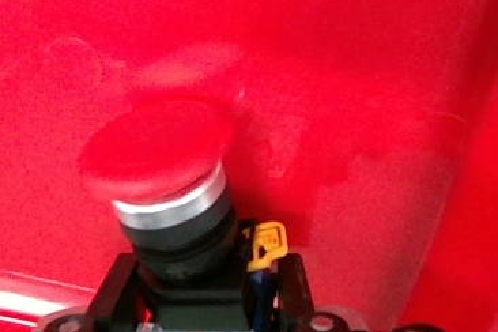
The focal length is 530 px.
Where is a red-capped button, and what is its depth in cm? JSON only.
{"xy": [162, 147], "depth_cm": 12.2}
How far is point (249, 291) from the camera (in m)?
0.127
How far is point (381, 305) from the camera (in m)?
0.168
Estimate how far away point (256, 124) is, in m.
0.143
